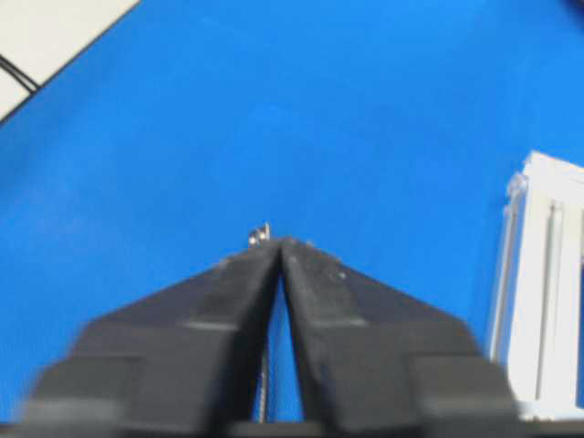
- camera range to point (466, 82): 39.6 centimetres.
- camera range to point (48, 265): 25.8 centimetres.
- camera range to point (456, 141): 35.6 centimetres.
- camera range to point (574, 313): 25.9 centimetres.
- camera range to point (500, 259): 29.7 centimetres.
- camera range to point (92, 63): 34.4 centimetres.
